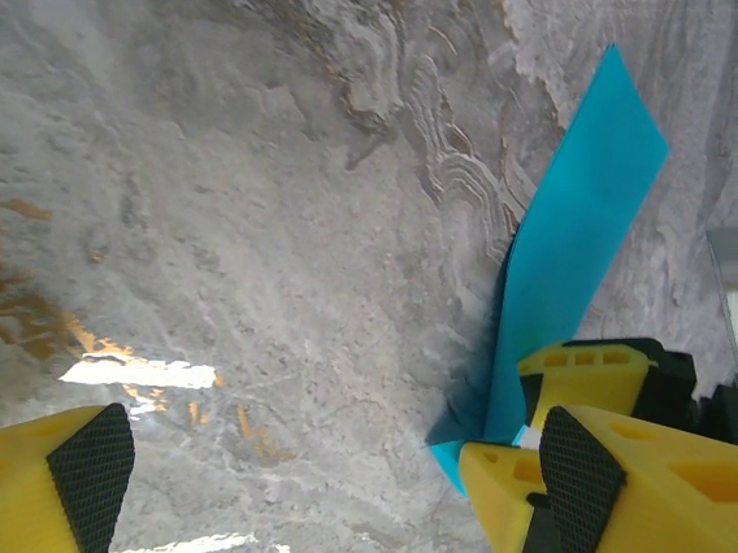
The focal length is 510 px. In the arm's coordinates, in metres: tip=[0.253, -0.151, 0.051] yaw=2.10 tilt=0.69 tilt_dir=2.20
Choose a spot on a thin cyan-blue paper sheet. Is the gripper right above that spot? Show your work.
Thin cyan-blue paper sheet: at (606, 164)
Spot straight below the gripper: (226, 337)
Error right in the image ≈ 0.185 m
Error up in the image ≈ 0.015 m
Image right, in the arm's axes = (cos(yaw), sin(yaw)) = (cos(2.10), sin(2.10)) = (-0.505, 0.863)
Image up, in the arm's axes = (-sin(yaw), cos(yaw)) = (-0.863, -0.505)
Move = error right * image right + error up * image up = 0.185 * (-0.505, 0.863) + 0.015 * (-0.863, -0.505) = (-0.106, 0.152) m
Goal = tip + move = (0.253, -0.151) + (-0.106, 0.152) = (0.147, 0.001) m
Distance to move = sqrt((-0.106)^2 + 0.152^2) = 0.185 m
Lined up (within 0.02 m)? 0.185 >= 0.02, so no
